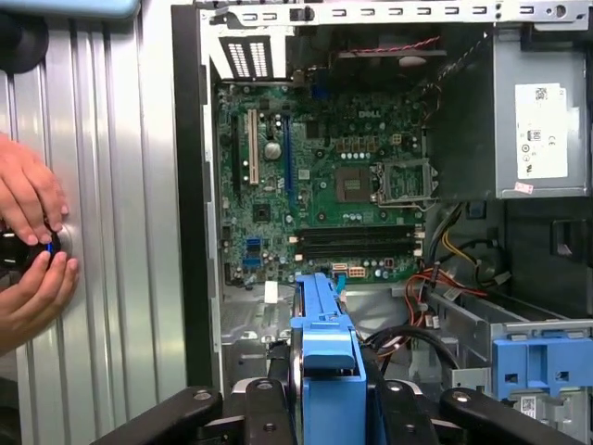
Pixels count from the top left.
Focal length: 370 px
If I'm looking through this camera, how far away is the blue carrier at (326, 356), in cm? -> 11.9
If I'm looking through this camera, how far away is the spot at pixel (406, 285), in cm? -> 43.0
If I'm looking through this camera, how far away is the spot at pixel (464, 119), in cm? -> 34.8
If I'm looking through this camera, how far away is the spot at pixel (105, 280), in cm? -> 45.5
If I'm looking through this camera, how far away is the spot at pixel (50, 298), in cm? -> 40.9
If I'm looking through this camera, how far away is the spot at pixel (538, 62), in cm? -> 29.8
